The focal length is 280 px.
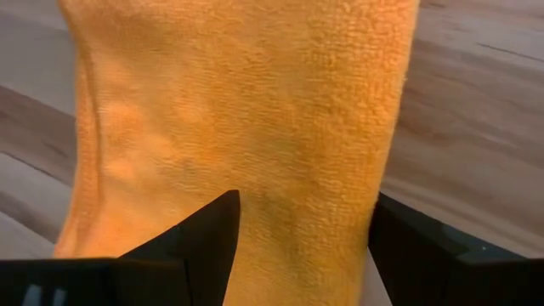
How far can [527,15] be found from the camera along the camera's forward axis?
80 millimetres

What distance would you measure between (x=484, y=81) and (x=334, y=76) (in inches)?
1.82

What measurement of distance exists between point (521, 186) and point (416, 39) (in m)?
0.058

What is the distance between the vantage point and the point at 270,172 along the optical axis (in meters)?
0.112

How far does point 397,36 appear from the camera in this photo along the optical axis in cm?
8.8

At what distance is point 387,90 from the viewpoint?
3.60 inches

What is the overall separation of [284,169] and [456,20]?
0.248 ft

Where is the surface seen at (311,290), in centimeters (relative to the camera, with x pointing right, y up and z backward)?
(1.4, -5.5, -11.0)

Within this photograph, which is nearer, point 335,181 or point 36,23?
point 335,181

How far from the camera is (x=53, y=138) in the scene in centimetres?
15.3

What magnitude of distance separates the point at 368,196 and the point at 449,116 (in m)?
0.037

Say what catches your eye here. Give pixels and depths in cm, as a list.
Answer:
- towel [254,110]: 11.1 cm

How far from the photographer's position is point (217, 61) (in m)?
0.113

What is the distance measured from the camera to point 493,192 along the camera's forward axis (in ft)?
0.293

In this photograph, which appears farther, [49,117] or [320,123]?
[49,117]

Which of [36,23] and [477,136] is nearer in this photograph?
[477,136]

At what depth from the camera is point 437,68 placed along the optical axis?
89mm

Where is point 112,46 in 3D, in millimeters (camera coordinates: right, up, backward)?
(-77, 50, -127)
